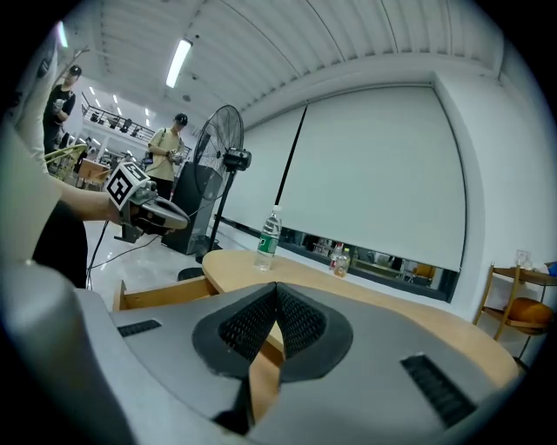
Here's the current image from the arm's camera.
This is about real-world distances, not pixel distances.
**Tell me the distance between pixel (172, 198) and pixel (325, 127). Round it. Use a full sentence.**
From pixel (172, 198) to pixel (325, 127) it is 201 cm.

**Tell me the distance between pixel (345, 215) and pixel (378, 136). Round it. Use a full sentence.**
From pixel (345, 215) to pixel (378, 136) it is 84 cm.

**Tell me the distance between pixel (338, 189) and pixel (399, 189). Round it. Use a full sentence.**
From pixel (338, 189) to pixel (399, 189) it is 50 cm.

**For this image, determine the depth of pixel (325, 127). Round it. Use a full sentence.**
The depth at pixel (325, 127) is 133 cm.

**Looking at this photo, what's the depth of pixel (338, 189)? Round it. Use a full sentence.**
Looking through the camera, pixel (338, 189) is about 110 cm away.

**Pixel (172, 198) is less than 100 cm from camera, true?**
no

